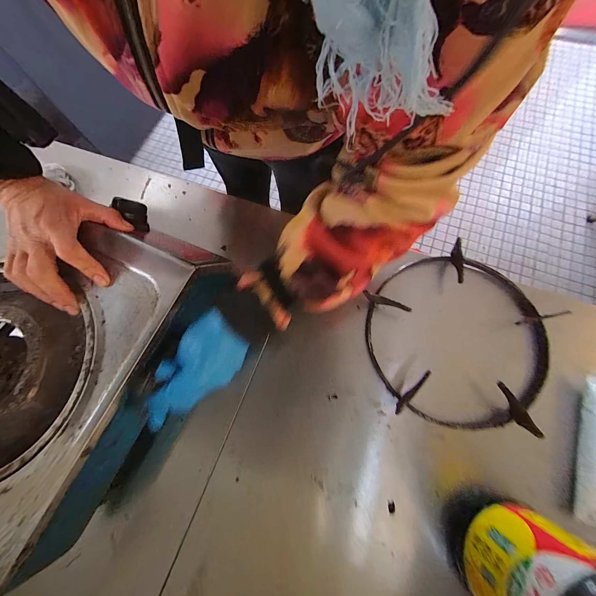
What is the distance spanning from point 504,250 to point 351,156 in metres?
1.228

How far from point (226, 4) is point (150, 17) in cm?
4.8

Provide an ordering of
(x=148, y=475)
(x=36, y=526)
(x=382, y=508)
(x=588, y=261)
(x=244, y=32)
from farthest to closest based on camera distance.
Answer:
(x=588, y=261), (x=148, y=475), (x=382, y=508), (x=36, y=526), (x=244, y=32)

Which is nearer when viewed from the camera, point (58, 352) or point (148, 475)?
point (58, 352)

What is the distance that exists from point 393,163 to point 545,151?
5.624 ft

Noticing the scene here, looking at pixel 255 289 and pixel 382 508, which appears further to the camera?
pixel 382 508

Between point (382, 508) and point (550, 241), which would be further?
point (550, 241)

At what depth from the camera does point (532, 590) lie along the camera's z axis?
7.29 inches

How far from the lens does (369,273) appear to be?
0.286 meters

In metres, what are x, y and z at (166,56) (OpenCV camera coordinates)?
(-0.083, -0.152, 0.158)

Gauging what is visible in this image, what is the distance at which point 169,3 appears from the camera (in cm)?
12.9

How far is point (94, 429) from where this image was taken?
9.13 inches

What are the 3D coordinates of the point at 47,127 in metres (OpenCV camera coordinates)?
(-0.279, -0.189, 0.279)

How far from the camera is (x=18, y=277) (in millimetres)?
253

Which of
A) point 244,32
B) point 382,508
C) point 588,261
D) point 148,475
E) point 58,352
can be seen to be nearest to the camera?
point 244,32

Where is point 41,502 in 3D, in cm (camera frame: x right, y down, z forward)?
(-21.9, 17.4, 21.4)

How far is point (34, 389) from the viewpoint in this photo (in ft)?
0.804

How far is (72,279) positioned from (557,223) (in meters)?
1.656

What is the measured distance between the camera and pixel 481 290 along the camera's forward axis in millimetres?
375

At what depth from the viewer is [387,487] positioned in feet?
0.971

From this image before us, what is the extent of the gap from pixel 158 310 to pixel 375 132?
0.256 metres

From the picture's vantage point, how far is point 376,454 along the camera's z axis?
306 millimetres

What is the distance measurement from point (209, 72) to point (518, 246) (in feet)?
4.585
